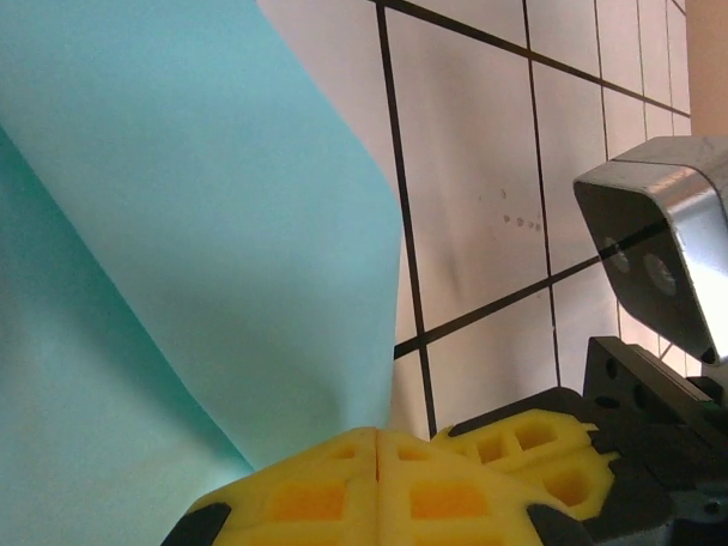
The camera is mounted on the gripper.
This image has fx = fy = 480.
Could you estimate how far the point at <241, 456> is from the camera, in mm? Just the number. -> 99
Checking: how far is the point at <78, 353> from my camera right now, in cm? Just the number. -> 7.7
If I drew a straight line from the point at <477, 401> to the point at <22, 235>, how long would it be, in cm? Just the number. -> 14.3
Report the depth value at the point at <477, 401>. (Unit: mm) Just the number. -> 168
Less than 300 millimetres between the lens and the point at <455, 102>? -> yep
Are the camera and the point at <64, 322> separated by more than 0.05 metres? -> yep
